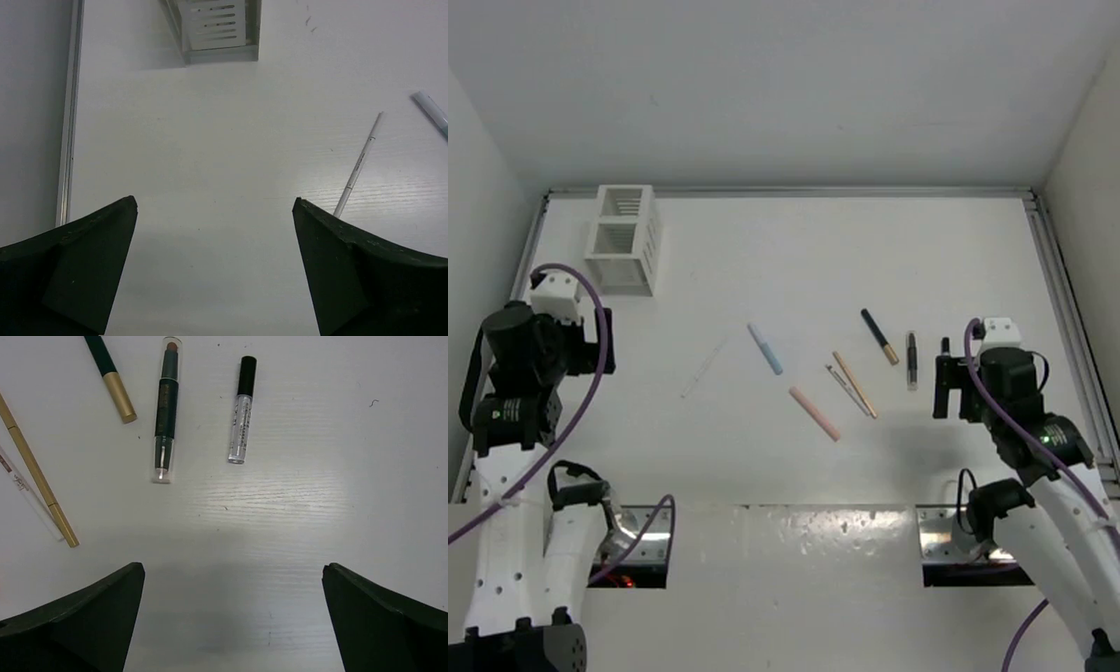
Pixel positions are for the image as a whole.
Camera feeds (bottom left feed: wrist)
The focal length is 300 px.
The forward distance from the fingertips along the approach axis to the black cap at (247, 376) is eighteen centimetres.
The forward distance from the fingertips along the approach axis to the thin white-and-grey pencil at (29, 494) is eleven centimetres.
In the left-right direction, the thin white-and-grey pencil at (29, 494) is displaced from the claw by seventeen centimetres to the left.
